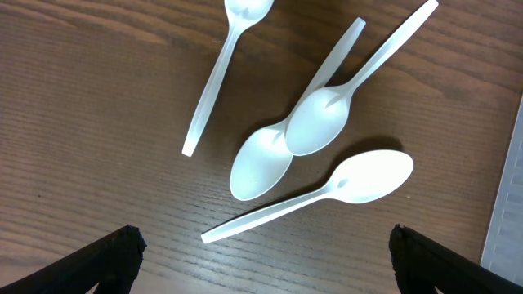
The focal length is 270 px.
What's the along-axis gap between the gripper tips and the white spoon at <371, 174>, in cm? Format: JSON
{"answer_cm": 9.7}
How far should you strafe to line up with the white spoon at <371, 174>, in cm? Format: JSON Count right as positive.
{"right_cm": 8.0}
